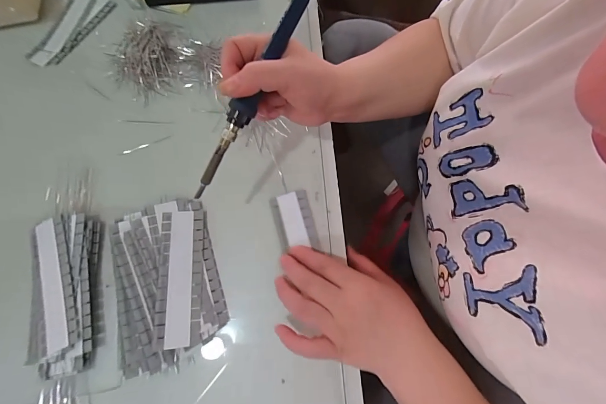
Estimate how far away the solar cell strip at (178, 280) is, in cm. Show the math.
Opposite edges: (181, 211), (176, 350)
Real size ≈ 13.5 cm
Size in the image = √((181 − 176)² + (350 − 211)²) = 139 px
Focal length ≈ 320 px
Distance from the camera = focal length × real size ÷ size in the image = 320 × 13.5 ÷ 139 = 31.1 cm
